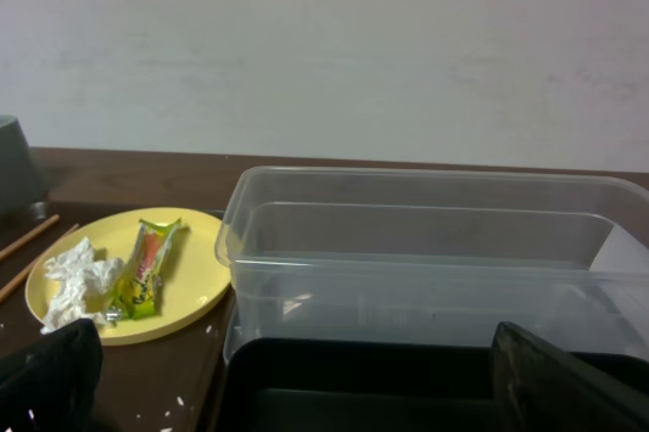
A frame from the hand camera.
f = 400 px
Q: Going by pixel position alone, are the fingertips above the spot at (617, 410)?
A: Yes.
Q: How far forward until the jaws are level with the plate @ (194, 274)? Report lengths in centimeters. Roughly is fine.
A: 23 centimeters ahead.
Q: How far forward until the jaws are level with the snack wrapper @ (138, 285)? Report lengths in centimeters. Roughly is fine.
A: 21 centimeters ahead.
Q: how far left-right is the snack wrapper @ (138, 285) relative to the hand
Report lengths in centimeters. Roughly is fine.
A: Roughly 13 centimeters to the left.
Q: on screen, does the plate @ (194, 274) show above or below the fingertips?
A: The plate @ (194, 274) appears above the fingertips in the photo.
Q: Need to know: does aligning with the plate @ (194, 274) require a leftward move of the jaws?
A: yes
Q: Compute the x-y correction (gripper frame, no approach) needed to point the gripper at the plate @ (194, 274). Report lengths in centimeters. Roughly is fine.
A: Go 9 centimeters to the left and 13 centimeters down.
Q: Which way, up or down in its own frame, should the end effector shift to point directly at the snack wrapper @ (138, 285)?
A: You'd move down.
